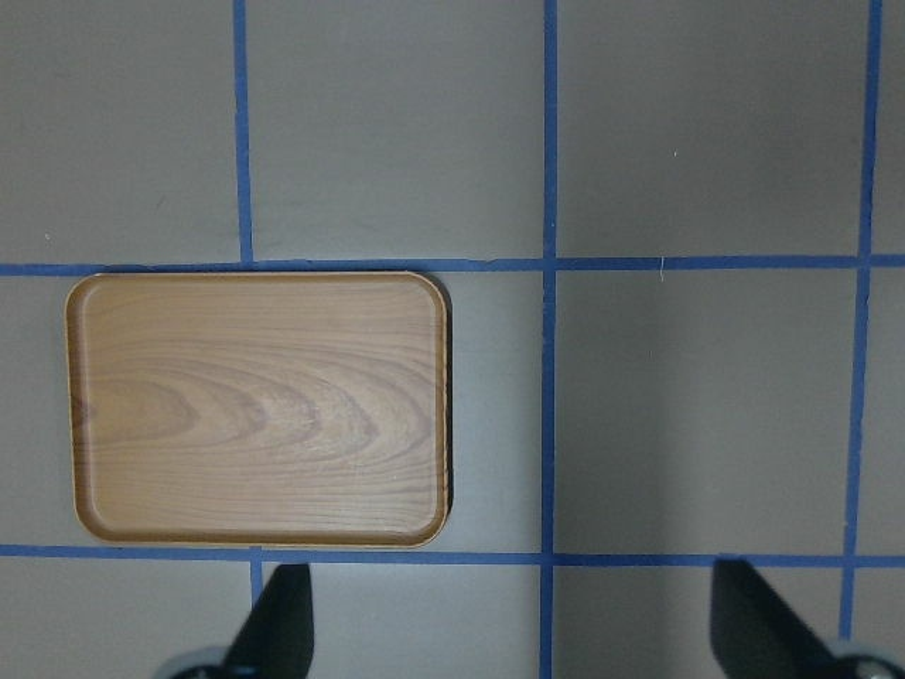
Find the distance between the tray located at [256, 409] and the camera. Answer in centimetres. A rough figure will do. About 53 centimetres.
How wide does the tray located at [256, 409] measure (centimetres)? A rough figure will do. About 31 centimetres.
